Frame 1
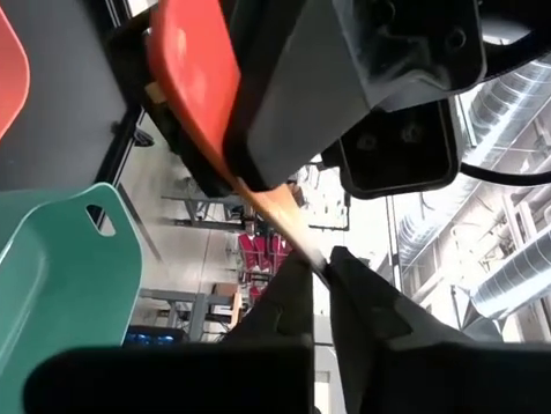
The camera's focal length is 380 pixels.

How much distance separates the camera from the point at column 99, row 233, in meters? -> 0.446
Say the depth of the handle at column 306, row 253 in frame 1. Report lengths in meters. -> 0.089
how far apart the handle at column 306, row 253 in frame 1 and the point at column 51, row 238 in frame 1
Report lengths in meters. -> 0.457
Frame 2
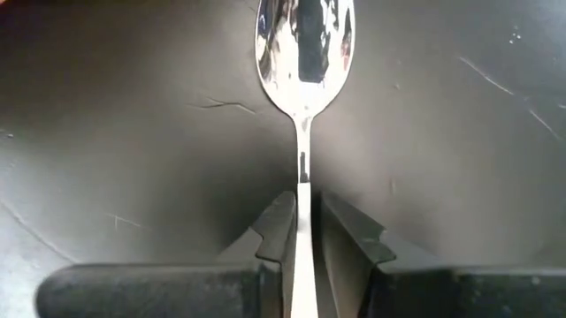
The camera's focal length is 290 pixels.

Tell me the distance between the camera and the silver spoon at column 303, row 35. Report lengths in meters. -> 0.102
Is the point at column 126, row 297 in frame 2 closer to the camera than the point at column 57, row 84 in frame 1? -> yes
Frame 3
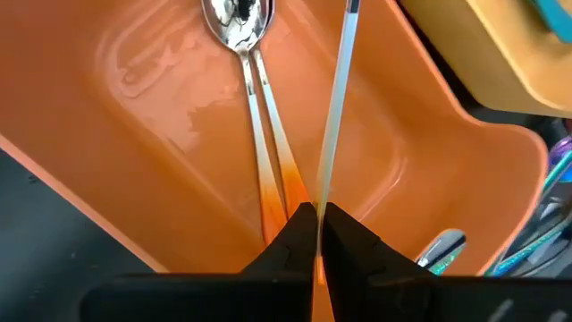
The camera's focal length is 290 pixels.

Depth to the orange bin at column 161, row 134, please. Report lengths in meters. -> 0.155
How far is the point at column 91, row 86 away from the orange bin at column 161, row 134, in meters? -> 0.038
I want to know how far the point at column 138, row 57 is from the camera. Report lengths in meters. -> 0.147
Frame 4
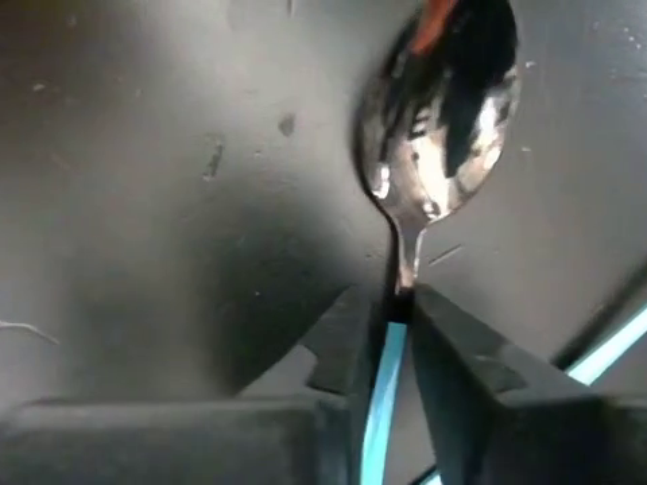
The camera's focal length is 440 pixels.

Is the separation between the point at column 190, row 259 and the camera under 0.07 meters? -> no
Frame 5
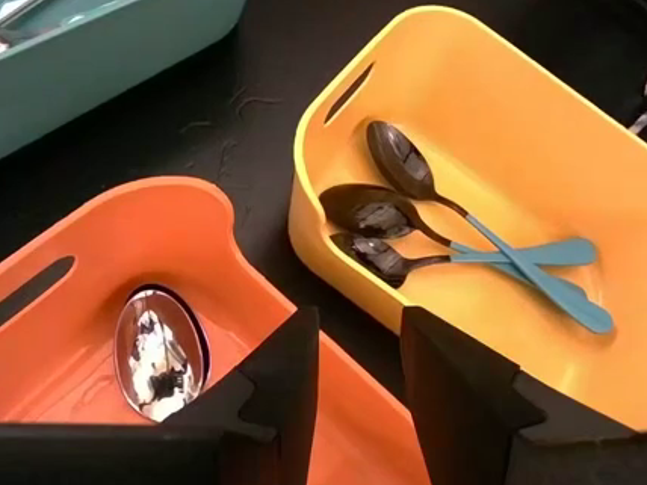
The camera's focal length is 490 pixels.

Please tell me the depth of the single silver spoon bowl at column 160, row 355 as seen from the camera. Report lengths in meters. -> 0.195
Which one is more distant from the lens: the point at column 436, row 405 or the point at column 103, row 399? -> point at column 103, row 399
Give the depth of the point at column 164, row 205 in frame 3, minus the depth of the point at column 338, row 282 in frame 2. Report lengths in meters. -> 0.039
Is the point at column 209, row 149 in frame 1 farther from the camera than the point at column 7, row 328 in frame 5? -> no
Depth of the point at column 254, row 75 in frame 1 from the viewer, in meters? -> 0.069
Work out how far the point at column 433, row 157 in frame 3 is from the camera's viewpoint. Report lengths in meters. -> 0.175
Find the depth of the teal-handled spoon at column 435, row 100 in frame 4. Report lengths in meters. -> 0.094
